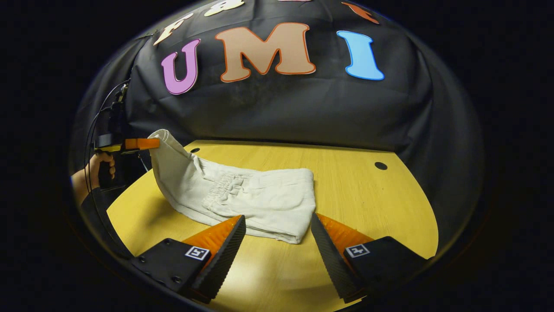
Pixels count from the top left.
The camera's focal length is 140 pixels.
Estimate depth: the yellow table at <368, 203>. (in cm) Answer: 28.5 centimetres
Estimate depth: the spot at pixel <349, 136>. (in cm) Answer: 52.7 centimetres
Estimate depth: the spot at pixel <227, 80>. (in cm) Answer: 46.5 centimetres
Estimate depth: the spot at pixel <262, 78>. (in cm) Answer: 45.0 centimetres
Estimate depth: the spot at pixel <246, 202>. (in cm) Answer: 30.2 centimetres
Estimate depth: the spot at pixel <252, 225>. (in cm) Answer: 24.3 centimetres
